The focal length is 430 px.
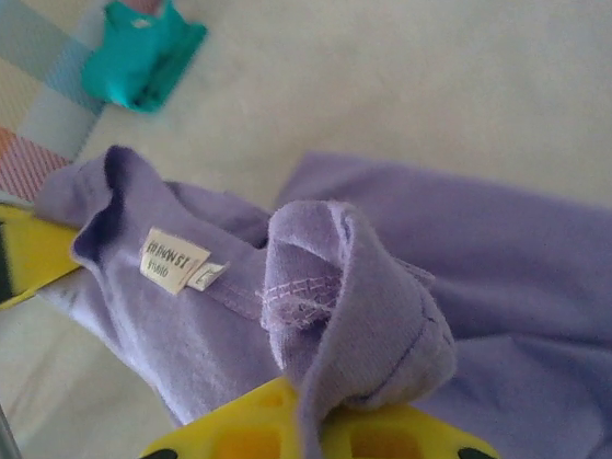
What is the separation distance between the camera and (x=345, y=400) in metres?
0.071

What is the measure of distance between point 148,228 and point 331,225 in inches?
5.08

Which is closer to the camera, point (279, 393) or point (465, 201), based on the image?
point (279, 393)

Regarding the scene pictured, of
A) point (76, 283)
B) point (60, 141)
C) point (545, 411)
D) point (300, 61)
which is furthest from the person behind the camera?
point (60, 141)

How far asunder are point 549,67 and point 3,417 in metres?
0.638

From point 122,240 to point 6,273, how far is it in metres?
0.063

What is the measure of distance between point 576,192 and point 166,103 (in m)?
0.471

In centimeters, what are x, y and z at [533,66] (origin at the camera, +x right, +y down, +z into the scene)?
(13.5, -9.6, 25.4)

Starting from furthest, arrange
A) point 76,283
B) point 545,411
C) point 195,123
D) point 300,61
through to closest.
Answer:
1. point 195,123
2. point 300,61
3. point 76,283
4. point 545,411

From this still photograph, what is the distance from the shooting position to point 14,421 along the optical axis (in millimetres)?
473

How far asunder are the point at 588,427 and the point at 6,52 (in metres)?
0.784

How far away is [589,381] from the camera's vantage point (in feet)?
0.551

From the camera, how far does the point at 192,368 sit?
0.151 m

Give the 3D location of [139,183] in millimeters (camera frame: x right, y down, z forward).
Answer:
(-79, -22, 204)

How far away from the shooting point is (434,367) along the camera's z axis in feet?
0.240

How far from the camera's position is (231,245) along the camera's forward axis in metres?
0.164

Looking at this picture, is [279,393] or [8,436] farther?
[8,436]

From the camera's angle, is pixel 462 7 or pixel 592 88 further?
pixel 462 7

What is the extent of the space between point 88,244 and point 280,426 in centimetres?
16.7

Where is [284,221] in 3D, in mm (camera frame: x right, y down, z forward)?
(-4, -2, 88)

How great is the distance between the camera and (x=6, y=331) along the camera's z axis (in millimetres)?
584

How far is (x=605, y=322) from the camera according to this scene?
17.7cm

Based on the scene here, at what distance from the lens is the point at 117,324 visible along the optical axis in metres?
0.191
